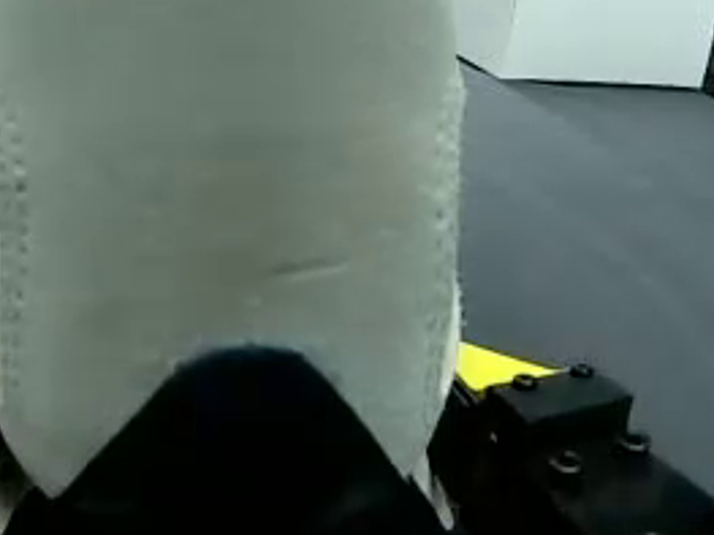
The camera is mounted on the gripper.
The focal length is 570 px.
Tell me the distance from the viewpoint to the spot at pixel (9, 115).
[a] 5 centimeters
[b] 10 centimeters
[a] 5 centimeters
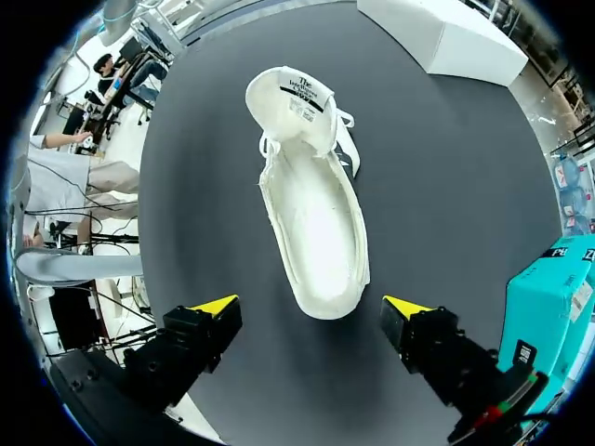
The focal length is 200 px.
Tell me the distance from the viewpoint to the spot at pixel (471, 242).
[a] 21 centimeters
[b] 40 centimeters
[a] 21 centimeters
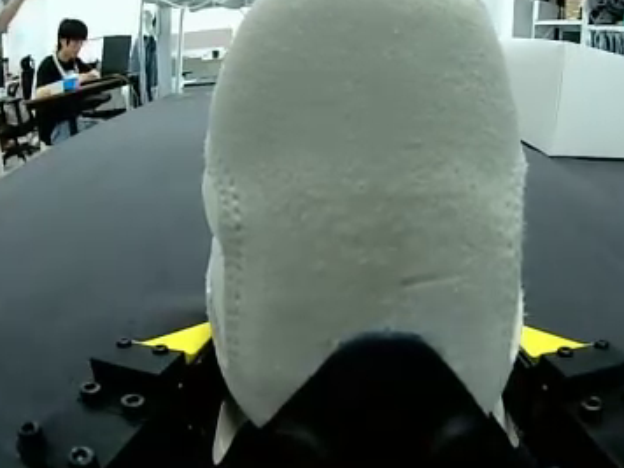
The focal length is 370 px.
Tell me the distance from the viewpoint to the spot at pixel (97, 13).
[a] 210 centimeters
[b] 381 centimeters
[b] 381 centimeters
